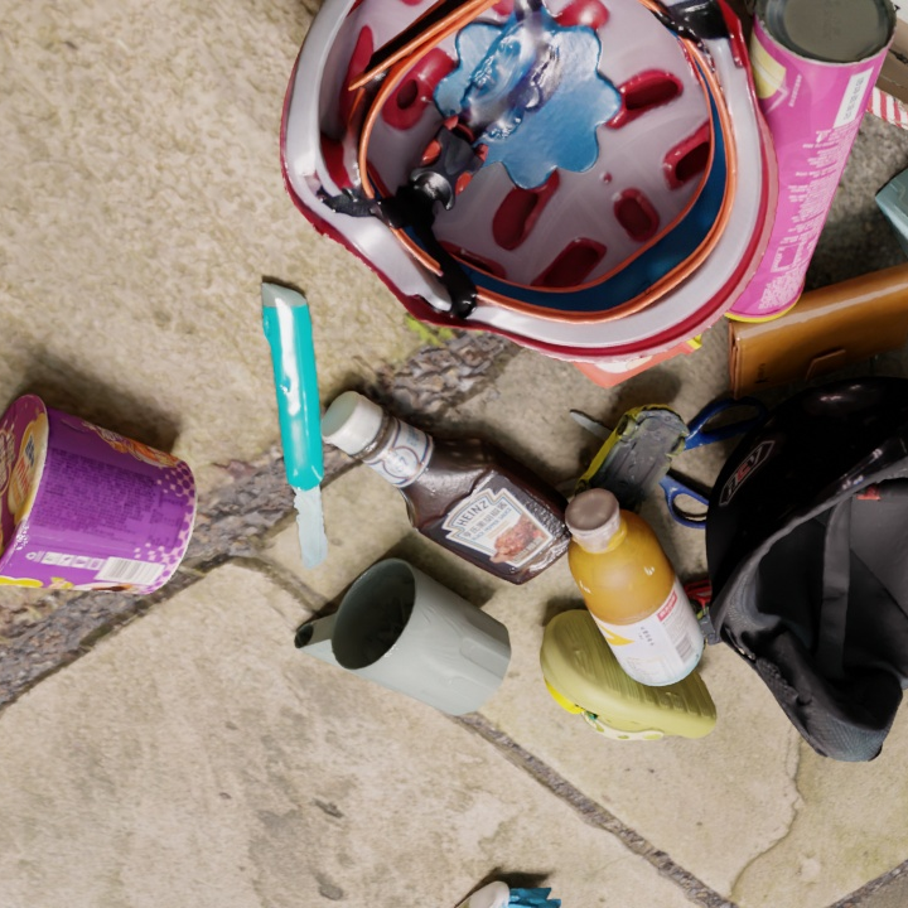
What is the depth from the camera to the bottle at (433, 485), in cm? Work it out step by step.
Edges: (324, 409), (564, 553)
Physical size parallel to the image plane ~ 18.7 cm
Apparent size = sqrt((564 - 324)**2 + (553 - 409)**2) = 280 px
Focal length ~ 1160 px
Depth = focal length * physical size / apparent size = 1160 * 18.7 / 280 = 77.5 cm
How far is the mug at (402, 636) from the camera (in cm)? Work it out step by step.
Edges: (303, 624), (487, 701)
Physical size parallel to the image plane ~ 14.5 cm
Apparent size = sqrt((487 - 303)**2 + (701 - 624)**2) = 199 px
Depth = focal length * physical size / apparent size = 1160 * 14.5 / 199 = 84.5 cm
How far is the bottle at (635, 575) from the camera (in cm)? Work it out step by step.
Edges: (579, 492), (678, 682)
Physical size parallel to the image plane ~ 15.2 cm
Apparent size = sqrt((678 - 579)**2 + (682 - 492)**2) = 214 px
Depth = focal length * physical size / apparent size = 1160 * 15.2 / 214 = 82.4 cm
